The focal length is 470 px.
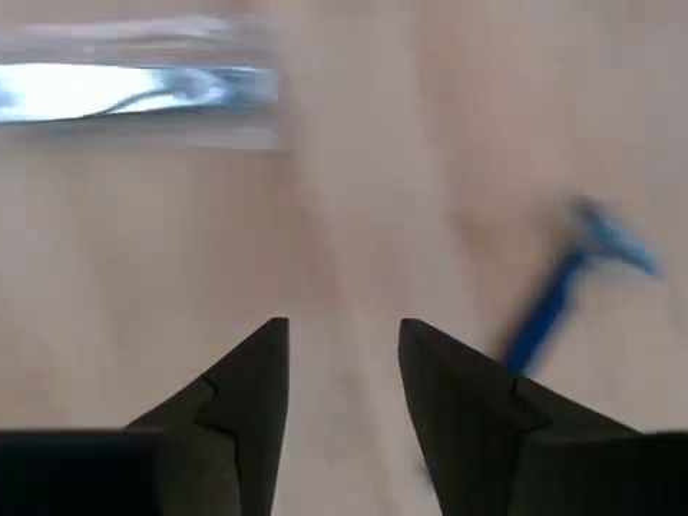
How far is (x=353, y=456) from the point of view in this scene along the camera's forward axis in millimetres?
171

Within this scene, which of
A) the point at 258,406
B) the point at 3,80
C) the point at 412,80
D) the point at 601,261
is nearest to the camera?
the point at 258,406

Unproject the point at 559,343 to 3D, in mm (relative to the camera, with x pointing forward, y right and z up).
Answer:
(185, 82, -33)

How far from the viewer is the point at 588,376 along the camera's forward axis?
7.49 inches

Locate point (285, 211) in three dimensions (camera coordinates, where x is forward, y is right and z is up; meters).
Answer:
(0.152, -0.019, 0.015)

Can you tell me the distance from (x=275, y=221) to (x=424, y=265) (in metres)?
0.06

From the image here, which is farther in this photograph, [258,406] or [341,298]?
[341,298]

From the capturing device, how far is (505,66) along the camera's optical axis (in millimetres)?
163

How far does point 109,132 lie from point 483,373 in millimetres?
124

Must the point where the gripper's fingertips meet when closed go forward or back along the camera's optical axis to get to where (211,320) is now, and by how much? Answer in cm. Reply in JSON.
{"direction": "forward", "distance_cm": 4.1}

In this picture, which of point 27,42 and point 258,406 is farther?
point 27,42

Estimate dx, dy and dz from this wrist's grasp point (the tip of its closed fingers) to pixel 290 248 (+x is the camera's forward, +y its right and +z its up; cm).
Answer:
(4.4, -1.9, 2.3)

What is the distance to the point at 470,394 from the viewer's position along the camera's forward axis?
7.1 centimetres

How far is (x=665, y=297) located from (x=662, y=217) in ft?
0.11

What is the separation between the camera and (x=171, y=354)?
149 millimetres

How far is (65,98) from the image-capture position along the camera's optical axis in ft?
0.42

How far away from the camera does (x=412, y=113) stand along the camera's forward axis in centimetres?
15.7

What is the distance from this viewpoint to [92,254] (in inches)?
5.48

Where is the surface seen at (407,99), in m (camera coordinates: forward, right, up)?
(0.156, 0.021, 0.052)

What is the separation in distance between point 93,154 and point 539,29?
0.15 meters

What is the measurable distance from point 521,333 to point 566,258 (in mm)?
33

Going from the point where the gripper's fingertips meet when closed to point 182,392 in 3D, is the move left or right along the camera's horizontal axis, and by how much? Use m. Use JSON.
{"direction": "left", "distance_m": 0.026}

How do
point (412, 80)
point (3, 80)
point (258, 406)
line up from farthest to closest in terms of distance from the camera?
point (412, 80) → point (3, 80) → point (258, 406)

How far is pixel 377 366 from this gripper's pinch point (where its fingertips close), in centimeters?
6.2

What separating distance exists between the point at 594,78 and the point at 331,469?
16.9 cm

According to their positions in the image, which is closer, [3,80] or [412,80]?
[3,80]

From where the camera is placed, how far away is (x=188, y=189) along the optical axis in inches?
5.65
